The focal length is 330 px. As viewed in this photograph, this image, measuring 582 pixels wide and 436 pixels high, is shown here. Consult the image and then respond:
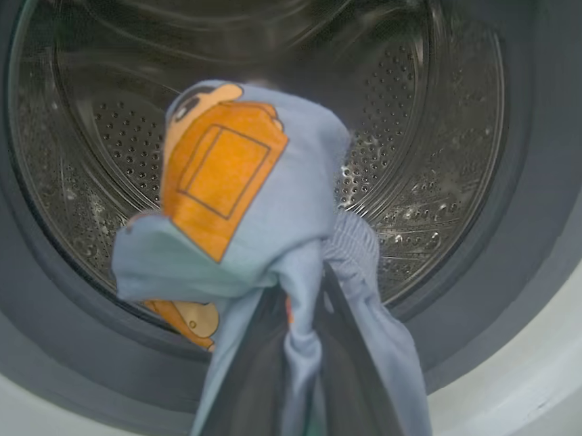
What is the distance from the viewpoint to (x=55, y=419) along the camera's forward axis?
0.177 m

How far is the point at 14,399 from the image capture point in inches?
6.54

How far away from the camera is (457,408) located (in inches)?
9.34

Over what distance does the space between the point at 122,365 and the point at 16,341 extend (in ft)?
0.212

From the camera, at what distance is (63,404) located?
0.180 m

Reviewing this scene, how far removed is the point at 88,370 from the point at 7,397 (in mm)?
42

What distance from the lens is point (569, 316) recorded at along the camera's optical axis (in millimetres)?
209

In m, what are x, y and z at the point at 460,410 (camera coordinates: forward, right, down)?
(0.237, 0.124, 0.141)

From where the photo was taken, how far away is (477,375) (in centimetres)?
23.1

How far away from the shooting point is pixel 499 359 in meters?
0.226

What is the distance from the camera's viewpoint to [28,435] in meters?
0.174

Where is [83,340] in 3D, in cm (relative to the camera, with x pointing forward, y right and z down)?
(21.4, -13.0, 7.7)

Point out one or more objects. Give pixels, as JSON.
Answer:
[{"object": "steel drum", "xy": [419, 146]}]
